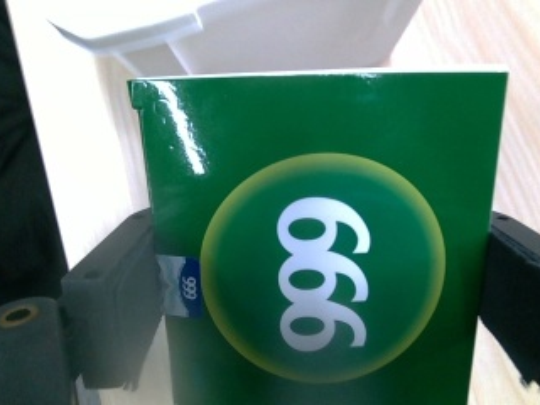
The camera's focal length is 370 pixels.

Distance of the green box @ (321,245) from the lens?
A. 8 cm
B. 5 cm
A. 8 cm
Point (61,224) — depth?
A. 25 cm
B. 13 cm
A. 25 cm
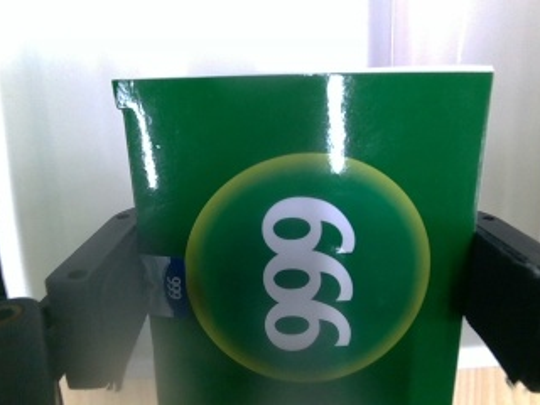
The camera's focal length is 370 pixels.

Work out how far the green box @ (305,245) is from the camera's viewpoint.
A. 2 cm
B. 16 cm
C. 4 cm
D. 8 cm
D. 8 cm
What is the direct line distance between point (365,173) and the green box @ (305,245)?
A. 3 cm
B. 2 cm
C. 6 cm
B. 2 cm
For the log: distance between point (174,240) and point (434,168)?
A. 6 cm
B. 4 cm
A. 6 cm
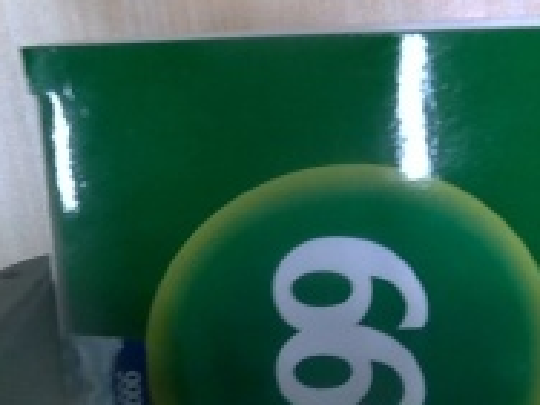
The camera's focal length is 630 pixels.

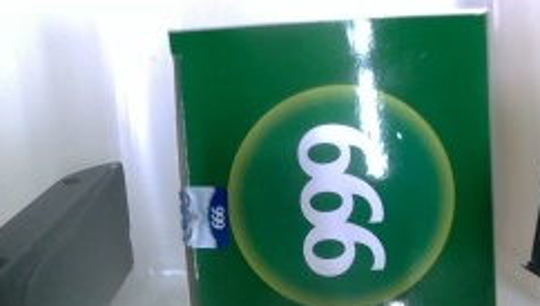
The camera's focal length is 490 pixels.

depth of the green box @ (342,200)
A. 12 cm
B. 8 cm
A. 12 cm
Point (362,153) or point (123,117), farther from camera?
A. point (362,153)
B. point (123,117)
B. point (123,117)
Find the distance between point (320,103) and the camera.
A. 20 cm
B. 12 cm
B. 12 cm
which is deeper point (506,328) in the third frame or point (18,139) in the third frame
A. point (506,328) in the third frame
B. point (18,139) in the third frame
B. point (18,139) in the third frame
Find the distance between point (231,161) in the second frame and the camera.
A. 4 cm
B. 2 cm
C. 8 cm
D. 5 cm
C. 8 cm
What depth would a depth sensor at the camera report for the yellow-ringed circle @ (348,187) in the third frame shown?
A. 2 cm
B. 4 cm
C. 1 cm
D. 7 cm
D. 7 cm
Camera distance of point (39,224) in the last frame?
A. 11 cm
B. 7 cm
B. 7 cm
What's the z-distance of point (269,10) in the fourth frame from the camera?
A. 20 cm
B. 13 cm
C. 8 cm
A. 20 cm
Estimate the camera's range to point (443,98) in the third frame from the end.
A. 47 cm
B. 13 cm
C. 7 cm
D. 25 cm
C. 7 cm
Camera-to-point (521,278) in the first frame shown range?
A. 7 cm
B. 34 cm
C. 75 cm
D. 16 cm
A. 7 cm
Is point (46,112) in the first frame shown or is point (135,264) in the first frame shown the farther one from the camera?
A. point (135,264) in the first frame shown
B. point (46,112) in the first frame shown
B. point (46,112) in the first frame shown
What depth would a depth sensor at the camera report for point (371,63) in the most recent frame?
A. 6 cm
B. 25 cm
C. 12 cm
C. 12 cm
